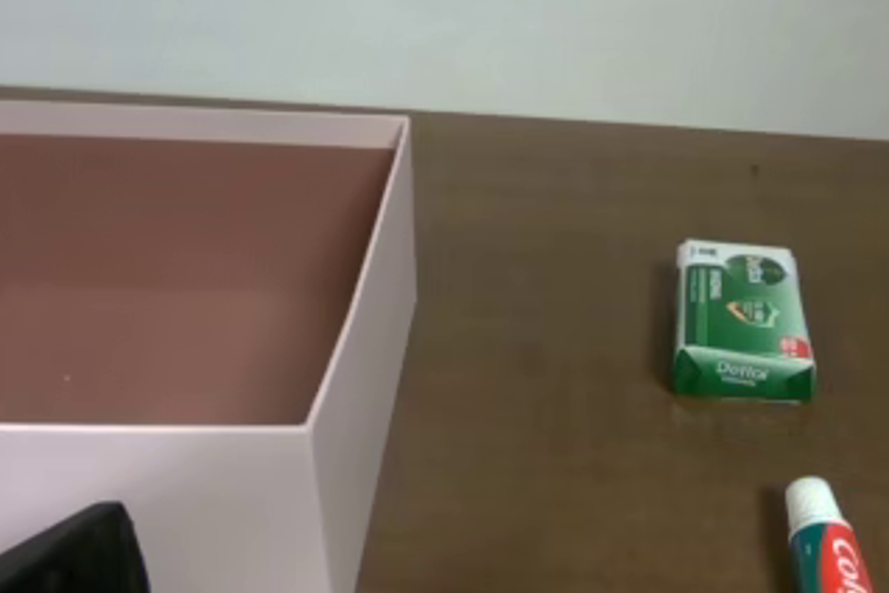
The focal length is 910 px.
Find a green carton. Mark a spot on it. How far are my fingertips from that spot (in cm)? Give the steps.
Where the fingertips would meet: at (577, 553), depth ≈ 9.5 cm
Green carton: at (739, 325), depth ≈ 37.9 cm
Ahead = object depth - fingertip depth = 37.9 - 9.5 = 28.4 cm
Right of the fingertips ≈ 6.7 cm
Down from the fingertips ≈ 0.9 cm
Total distance = √(ahead² + right² + down²) = √(28.4² + 6.7² + 0.9²) = 29.2 cm
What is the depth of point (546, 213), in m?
0.508
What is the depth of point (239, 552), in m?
0.232
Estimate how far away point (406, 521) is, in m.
0.311
